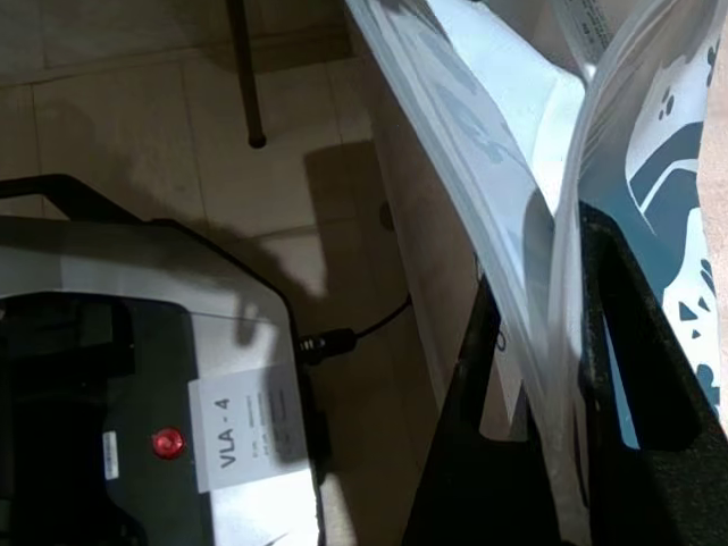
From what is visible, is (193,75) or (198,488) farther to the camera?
(193,75)

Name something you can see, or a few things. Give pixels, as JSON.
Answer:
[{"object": "printed bag", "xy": [659, 164]}]

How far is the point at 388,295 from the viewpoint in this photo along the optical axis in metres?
1.002

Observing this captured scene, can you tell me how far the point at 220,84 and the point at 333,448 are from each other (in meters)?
0.562

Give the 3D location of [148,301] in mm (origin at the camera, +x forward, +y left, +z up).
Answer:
(750, 203, -26)

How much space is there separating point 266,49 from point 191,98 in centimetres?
13.3

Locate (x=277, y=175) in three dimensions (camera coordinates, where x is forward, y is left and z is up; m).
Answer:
(1.072, 0.118, 0.140)

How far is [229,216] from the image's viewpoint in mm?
1061

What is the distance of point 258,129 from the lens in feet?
3.492

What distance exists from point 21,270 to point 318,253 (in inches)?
14.72

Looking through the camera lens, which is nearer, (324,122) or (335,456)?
(335,456)

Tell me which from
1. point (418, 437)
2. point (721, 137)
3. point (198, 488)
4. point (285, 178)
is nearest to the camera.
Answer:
point (721, 137)

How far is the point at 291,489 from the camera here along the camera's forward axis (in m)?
0.687

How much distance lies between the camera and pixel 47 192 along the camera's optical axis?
82.3 centimetres

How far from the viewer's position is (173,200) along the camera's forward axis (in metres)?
1.078

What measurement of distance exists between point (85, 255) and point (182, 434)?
0.204 m

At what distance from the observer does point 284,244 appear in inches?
40.90

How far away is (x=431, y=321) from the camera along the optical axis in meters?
0.247
